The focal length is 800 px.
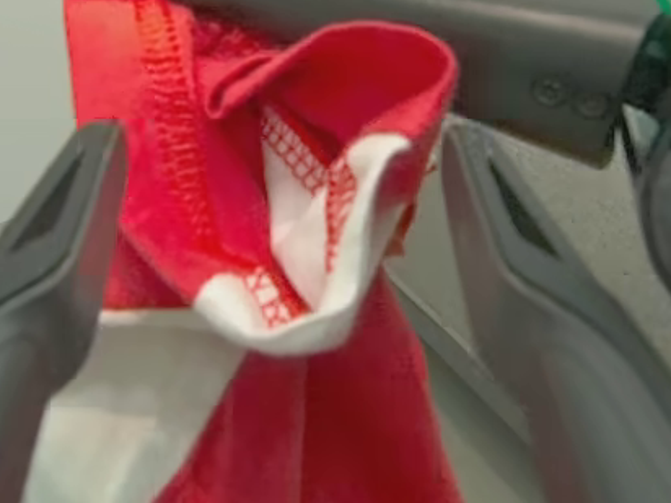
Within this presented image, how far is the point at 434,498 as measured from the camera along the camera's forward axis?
6.06 inches

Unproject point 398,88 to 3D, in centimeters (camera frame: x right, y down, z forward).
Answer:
(0.9, -2.4, 11.7)

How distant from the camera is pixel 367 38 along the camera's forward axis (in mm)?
115

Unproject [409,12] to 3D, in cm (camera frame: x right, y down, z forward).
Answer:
(1.2, -3.9, 12.7)

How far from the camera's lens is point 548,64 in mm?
122

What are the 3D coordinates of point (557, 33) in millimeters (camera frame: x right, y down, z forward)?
(34, -33, 121)

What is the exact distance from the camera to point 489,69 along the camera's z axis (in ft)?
0.413

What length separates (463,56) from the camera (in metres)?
0.127

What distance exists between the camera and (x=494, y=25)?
123 mm

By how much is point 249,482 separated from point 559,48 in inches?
3.40

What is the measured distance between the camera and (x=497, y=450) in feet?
2.503

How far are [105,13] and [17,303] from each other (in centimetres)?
7.0

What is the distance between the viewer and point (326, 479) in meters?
0.153

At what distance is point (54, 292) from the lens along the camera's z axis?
0.273 ft

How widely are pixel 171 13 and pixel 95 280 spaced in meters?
0.063

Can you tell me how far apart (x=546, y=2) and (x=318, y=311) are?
61 millimetres
